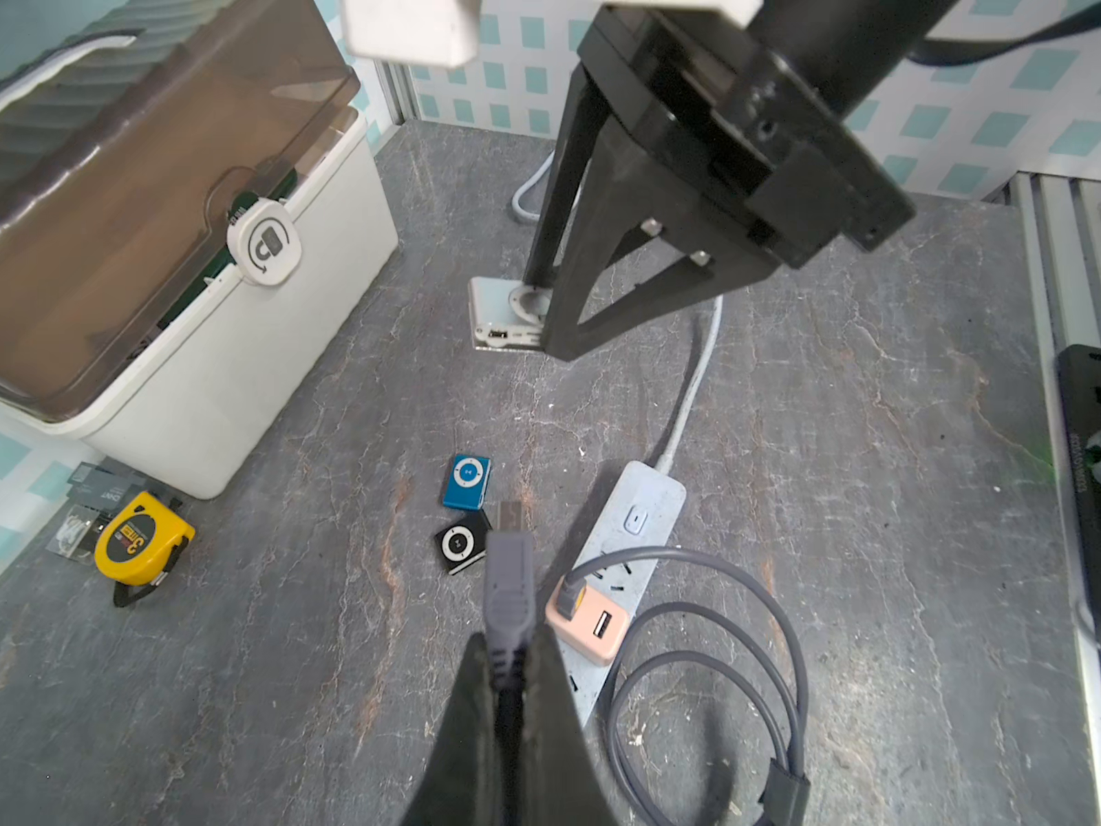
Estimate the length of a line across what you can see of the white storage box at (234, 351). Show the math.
Actual span: about 30.8 cm
Edges: (112, 457), (391, 216)
Span in the image = sqrt((391 - 112)^2 + (457 - 216)^2) = 369 px
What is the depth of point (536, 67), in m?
0.584
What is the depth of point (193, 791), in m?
0.282
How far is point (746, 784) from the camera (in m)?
0.254
